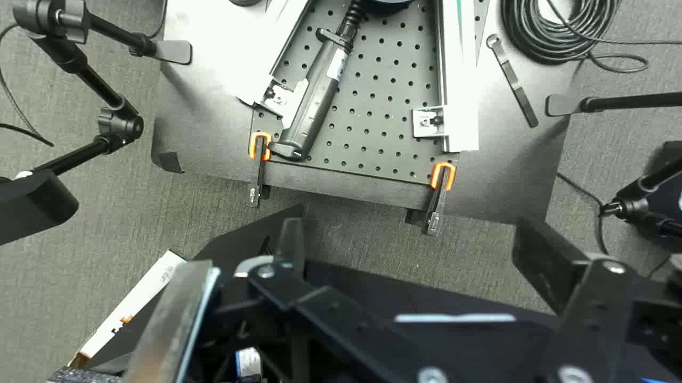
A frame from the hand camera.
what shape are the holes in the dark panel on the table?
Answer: The holes are round.
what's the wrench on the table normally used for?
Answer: It's used for tightening or loosening nuts and bolts.
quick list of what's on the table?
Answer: Perforated plate, black handheld tool, wrench, coiled black cable, metal rails, orange-and-black clamps
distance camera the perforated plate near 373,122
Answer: It's about 22 inches away.
